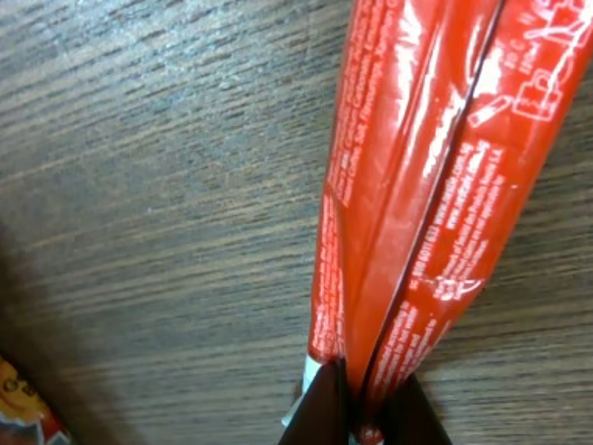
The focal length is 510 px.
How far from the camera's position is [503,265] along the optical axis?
0.082 m

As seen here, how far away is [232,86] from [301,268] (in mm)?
35

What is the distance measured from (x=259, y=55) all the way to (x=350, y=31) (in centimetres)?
1.9

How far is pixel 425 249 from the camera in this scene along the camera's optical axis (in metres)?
0.068

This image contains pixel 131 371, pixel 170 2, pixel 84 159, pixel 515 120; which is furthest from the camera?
pixel 131 371

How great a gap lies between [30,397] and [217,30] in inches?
4.35

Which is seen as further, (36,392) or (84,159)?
(36,392)

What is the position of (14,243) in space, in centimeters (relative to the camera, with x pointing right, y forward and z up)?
(-6.1, 11.9, -0.4)

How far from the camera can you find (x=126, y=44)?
0.086 meters

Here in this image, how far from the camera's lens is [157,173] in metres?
0.097

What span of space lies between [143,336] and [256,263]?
0.038 m

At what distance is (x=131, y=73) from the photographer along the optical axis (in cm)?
8.9

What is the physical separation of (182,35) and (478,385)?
8.3cm

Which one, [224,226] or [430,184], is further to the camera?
[224,226]

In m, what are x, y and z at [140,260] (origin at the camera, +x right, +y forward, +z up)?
(-0.031, 0.109, -0.008)

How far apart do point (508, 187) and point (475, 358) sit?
0.147ft

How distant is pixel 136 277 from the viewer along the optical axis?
0.368 feet

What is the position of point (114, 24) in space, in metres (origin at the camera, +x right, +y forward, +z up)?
(-0.029, 0.085, 0.032)

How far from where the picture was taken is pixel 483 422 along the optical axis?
0.100 m

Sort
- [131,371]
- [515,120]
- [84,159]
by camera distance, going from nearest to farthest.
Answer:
[515,120], [84,159], [131,371]

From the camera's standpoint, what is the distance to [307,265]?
0.096 meters

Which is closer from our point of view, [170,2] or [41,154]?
[170,2]

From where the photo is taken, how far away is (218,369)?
0.387 ft
